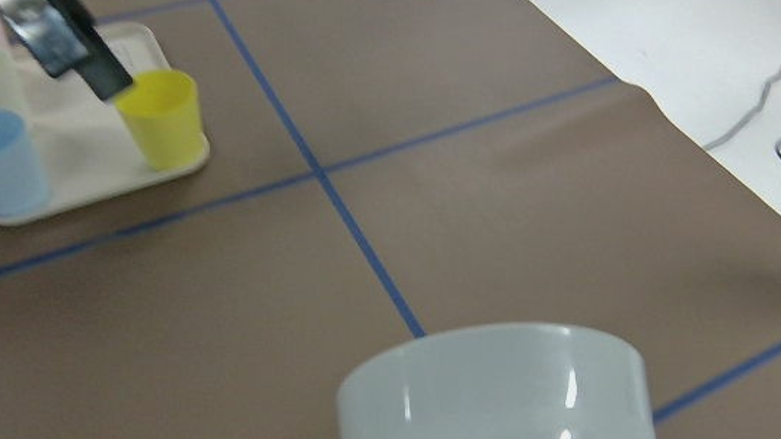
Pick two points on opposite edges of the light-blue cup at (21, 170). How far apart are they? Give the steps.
Physical span ~ 9.1 cm
Opposite edges: (21, 118), (21, 213)
Span in pixels = 213 - 118 = 95 px
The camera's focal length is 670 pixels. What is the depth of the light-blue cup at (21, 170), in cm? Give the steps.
Distance = focal length * physical span / span in pixels = 670 * 9.1 / 95 = 64.2 cm
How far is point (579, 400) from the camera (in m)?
0.13
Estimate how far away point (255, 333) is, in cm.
56.0
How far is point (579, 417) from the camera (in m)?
0.13
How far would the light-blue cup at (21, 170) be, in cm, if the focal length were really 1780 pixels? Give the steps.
Distance = focal length * physical span / span in pixels = 1780 * 9.1 / 95 = 170.5 cm
